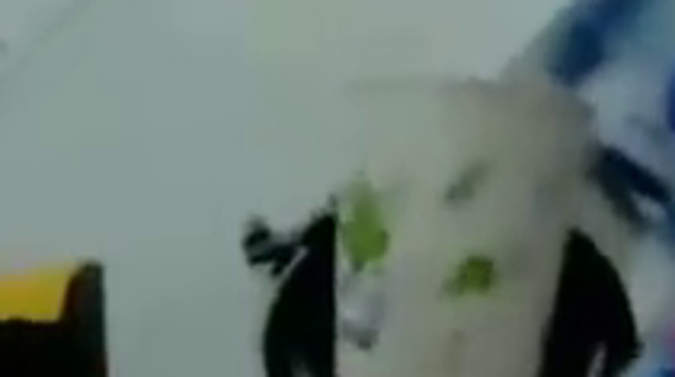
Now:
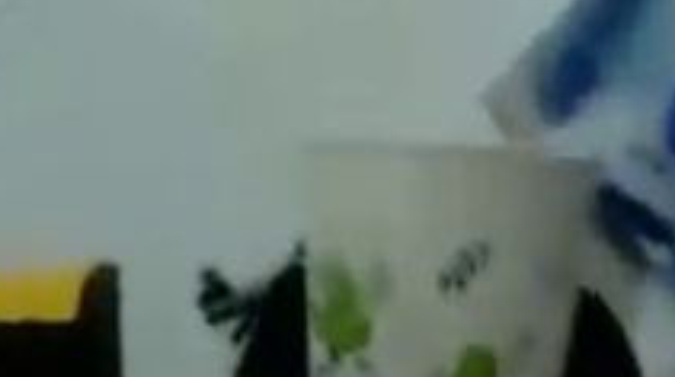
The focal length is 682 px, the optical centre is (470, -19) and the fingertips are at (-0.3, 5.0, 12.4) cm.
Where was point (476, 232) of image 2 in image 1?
[485, 154]
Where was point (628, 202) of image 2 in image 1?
[627, 164]
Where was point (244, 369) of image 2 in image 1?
[279, 304]
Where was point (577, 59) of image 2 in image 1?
[585, 36]
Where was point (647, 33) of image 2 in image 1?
[650, 17]
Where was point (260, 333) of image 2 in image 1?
[295, 270]
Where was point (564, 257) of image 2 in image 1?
[561, 183]
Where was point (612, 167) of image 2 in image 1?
[613, 134]
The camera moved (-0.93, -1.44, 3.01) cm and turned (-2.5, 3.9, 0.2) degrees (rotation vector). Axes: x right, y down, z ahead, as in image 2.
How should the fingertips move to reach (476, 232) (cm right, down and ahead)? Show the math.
Match in image 1: (485, 154)
Lens distortion: small
Without the rotation = (485, 154) rotated by (2.5, -3.9, -0.2) degrees = (439, 123)
Shift in y = 123 - 232 = -109 px
Pixels from centre = 123 - (-19) = 142 px
Depth = (focal length * move down - pixels from centre * move ahead) / shift = (682 * (-1.44) - 142 * 3.01) / (-109) = (-982.08 - 427.42) / (-109) = -1409.5 / (-109) = 12.9 cm
Right of the camera: about 0.1 cm
Down from the camera: about 5.0 cm
Offset = (right, down, depth) - fingertips = (0.1, 5.0, 12.9) - (-0.3, 5.0, 12.4) = (0.4, 0.0, 0.5) cm
Would the fingertips close on that exact spot? yes
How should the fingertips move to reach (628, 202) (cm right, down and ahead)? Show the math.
Match in image 1: (627, 164)
Lens distortion: noticeable, but triangulation still works here
Without the rotation = (627, 164) rotated by (2.5, -3.9, -0.2) degrees = (578, 130)
Shift in y = 130 - 202 = -72 px
Pixels from centre = 130 - (-19) = 149 px
Depth = (focal length * move down - pixels from centre * move ahead) / shift = (682 * (-1.44) - 149 * 3.01) / (-72) = (-982.08 - 448.49) / (-72) = -1430.57 / (-72) = 19.9 cm
Right of the camera: about 4.9 cm
Down from the camera: about 6.8 cm
Offset = (right, down, depth) - fingertips = (4.9, 6.8, 19.9) - (-0.3, 5.0, 12.4) = (5.2, 1.8, 7.5) cm
Would the fingertips close on that exact spot? no
